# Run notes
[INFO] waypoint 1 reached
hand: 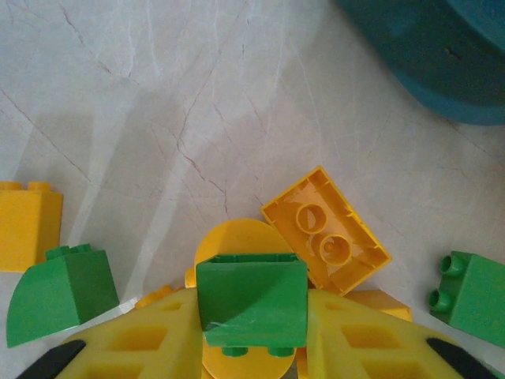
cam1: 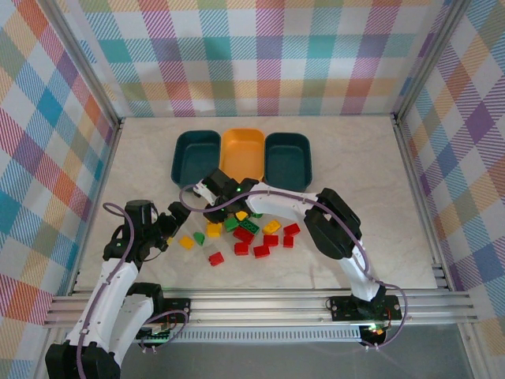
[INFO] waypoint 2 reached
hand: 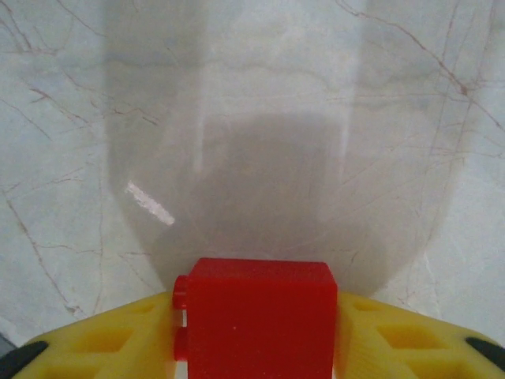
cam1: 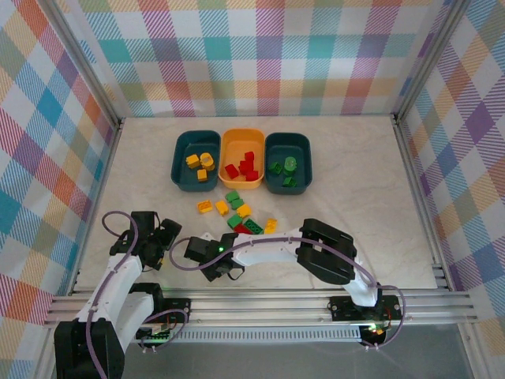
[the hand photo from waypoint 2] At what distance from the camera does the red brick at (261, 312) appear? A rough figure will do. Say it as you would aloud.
Seventy-six millimetres.

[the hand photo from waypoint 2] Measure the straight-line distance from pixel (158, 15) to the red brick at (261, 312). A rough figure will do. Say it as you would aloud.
Eighty-three millimetres.

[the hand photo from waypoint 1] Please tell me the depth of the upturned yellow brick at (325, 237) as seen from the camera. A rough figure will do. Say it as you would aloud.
One hundred twenty-six millimetres.

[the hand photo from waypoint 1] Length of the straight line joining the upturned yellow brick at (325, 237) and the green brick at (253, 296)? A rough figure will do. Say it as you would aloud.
Fifty-one millimetres.

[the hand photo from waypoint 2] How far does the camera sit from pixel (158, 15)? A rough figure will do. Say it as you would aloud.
Eighty-five millimetres.

